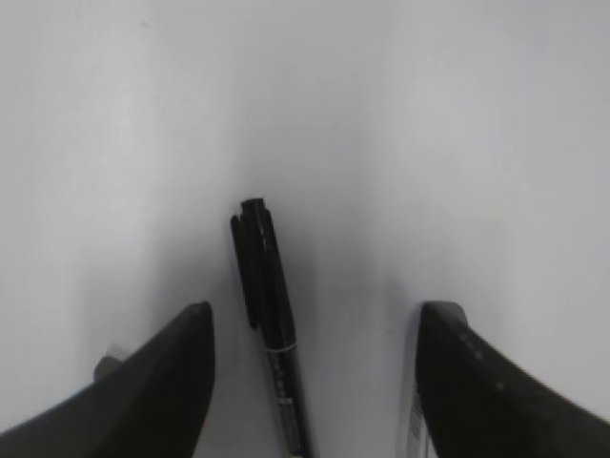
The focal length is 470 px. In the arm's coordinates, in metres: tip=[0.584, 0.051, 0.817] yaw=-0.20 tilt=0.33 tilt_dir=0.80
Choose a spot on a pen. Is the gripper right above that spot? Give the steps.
Pen: pixel (263, 281)
Where the gripper would land: (293, 307)
Gap right in the image ≈ -0.010 m
Gap up in the image ≈ 0.009 m
Image right, in the arm's axes = (cos(yaw), sin(yaw)) = (cos(-0.20), sin(-0.20)) = (0.980, -0.199)
Image up, in the arm's axes = (-sin(yaw), cos(yaw)) = (0.199, 0.980)
Move = gap right · image right + gap up · image up = -0.010 · (0.980, -0.199) + 0.009 · (0.199, 0.980) = (-0.008, 0.011) m
New position = tip + move = (0.584, 0.051) + (-0.008, 0.011) = (0.576, 0.062) m
Distance to move = √((-0.008)² + 0.011²) = 0.014 m
Lined up (within 0.02 m)? 0.014 < 0.02, so yes
